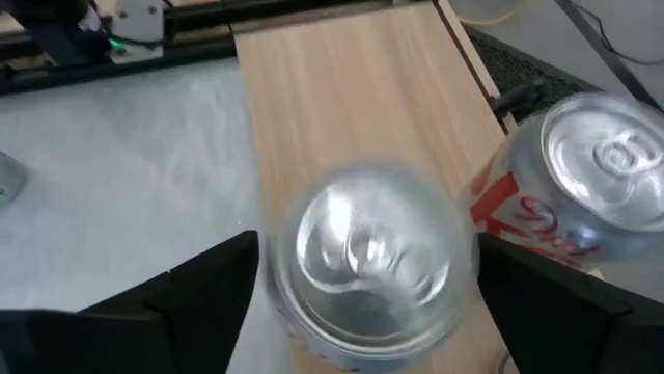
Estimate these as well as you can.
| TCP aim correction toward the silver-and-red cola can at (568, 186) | 3 inches right / 1 inch up |
